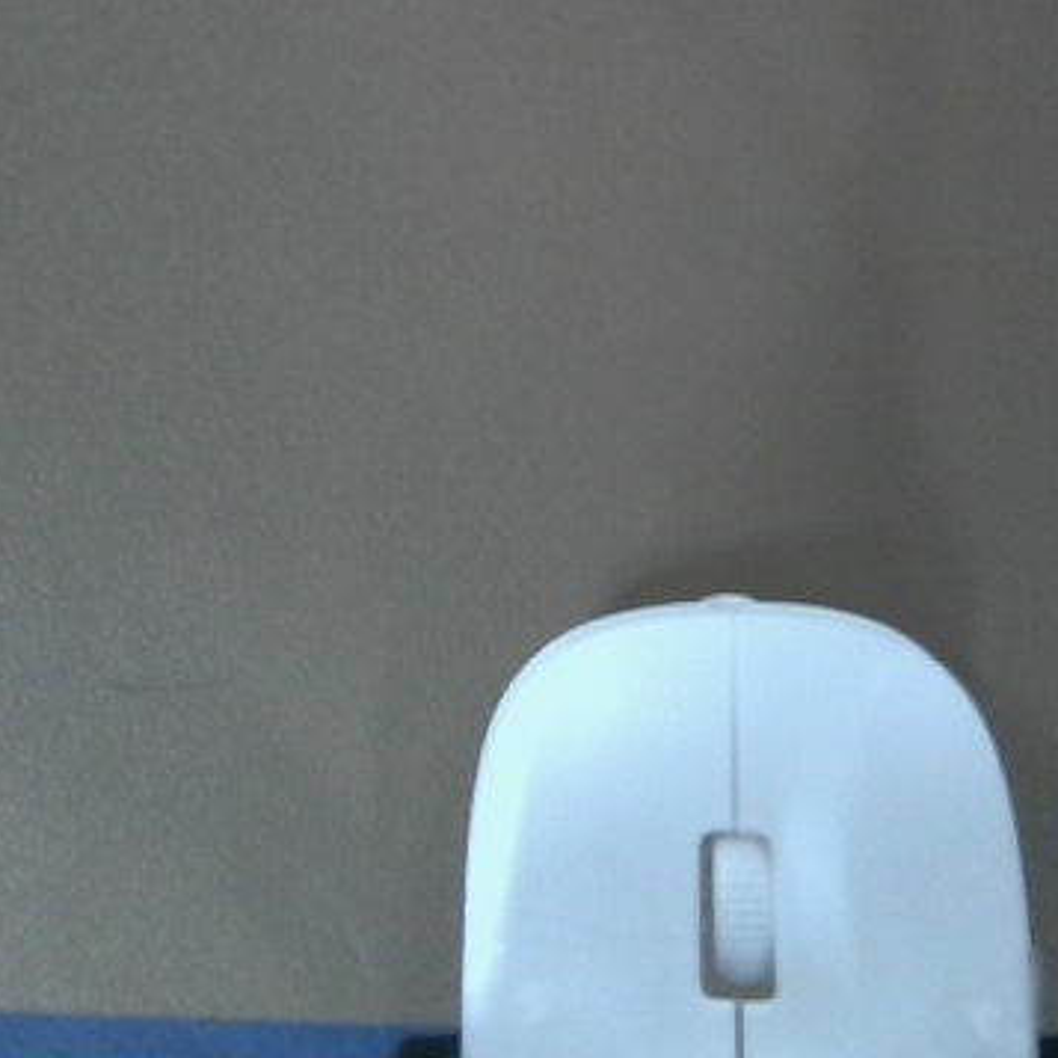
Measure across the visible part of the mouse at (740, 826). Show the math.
Actual size ≈ 5.0 cm
Edge pixels: (469, 826), (1015, 826)
Apparent size = 1015 − 469 = 546 px
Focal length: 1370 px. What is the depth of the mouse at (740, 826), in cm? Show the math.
Distance = focal length × actual size ÷ apparent size = 1370 × 5.0 ÷ 546 = 12.5 cm
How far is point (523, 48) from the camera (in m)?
0.15
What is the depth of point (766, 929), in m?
0.12
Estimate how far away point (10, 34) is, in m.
0.16
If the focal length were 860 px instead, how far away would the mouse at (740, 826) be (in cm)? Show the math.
Distance = focal length × actual size ÷ apparent size = 860 × 5.0 ÷ 546 = 7.9 cm
